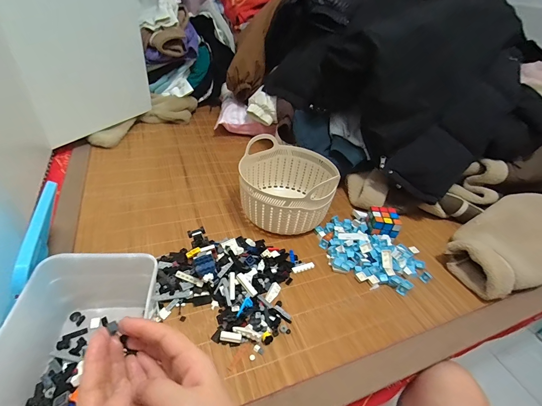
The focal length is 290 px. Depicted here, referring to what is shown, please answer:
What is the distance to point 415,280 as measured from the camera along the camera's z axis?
58.2 cm

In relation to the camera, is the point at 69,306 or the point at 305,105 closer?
the point at 69,306

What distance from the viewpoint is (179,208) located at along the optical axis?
687mm

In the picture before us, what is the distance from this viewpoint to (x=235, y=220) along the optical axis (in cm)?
67.4

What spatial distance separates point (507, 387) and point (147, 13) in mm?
1727

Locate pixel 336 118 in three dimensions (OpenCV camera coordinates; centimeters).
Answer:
(17.8, -22.9, 77.6)

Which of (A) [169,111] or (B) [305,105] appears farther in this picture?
(A) [169,111]

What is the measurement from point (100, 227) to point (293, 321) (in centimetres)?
44.0

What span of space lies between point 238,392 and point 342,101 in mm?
655

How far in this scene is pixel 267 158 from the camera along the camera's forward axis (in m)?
0.743

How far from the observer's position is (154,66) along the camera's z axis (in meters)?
0.975

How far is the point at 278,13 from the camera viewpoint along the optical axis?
0.865 metres

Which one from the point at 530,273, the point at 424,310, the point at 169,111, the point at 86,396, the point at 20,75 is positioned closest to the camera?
the point at 86,396

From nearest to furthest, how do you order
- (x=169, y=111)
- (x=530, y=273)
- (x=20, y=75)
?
(x=530, y=273), (x=20, y=75), (x=169, y=111)

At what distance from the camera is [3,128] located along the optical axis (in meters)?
0.619

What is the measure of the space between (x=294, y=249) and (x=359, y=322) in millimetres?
193

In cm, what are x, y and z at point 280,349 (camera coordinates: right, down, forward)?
(1.5, 23.0, 45.2)

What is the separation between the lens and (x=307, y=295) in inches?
20.95

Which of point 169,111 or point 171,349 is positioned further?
point 169,111

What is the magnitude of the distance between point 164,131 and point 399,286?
0.850 meters

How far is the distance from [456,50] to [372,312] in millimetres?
735

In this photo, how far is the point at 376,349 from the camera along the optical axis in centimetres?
46.7

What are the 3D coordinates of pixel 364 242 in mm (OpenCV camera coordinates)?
(204, 87, 626)
